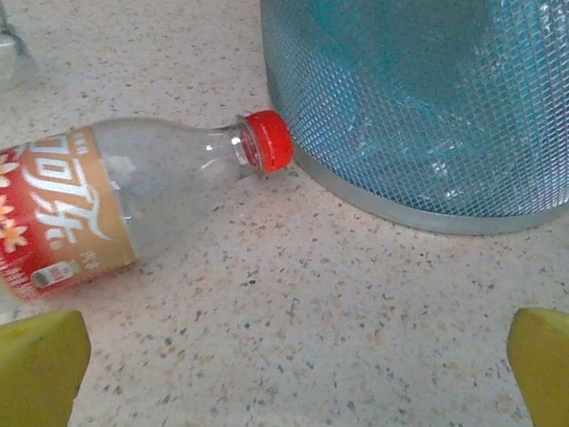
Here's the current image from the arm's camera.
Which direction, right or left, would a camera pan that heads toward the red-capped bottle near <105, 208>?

Left.

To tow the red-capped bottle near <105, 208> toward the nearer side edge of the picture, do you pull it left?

Yes.

